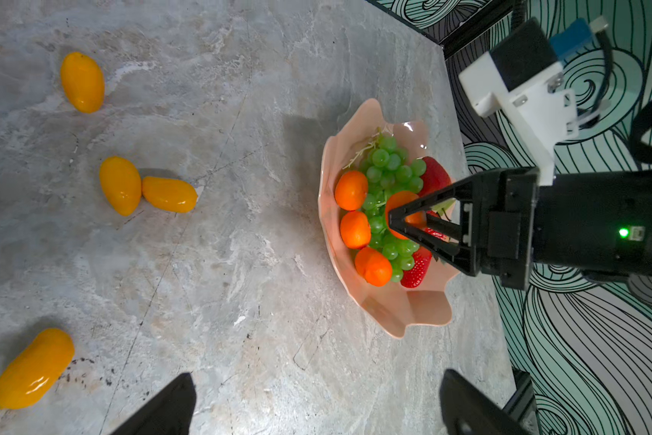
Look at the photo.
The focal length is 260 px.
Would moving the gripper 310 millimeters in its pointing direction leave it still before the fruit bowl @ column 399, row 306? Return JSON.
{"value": false}

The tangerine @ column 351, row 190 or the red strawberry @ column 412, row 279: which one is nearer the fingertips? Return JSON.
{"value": "tangerine"}

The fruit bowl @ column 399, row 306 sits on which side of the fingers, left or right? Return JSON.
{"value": "right"}

